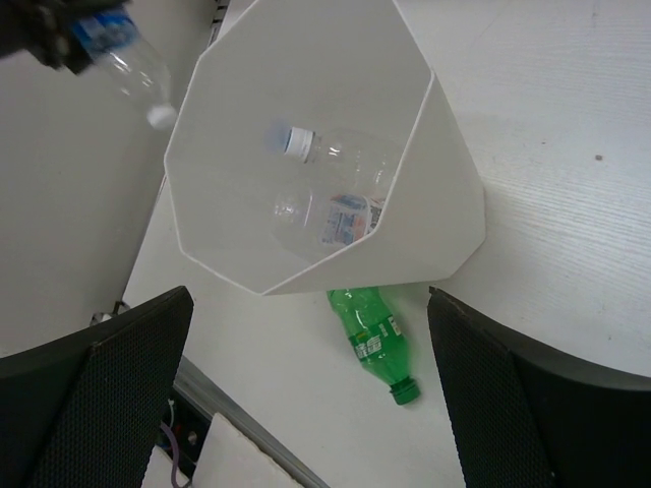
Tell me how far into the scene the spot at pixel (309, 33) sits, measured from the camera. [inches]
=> 12.0 inches
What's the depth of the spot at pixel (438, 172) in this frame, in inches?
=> 10.0 inches
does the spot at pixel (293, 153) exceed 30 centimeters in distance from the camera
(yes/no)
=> Yes
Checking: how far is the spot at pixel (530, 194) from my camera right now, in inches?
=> 17.0 inches
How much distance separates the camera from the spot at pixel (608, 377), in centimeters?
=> 6.9 centimeters
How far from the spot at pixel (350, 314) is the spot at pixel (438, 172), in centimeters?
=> 25.2 centimeters
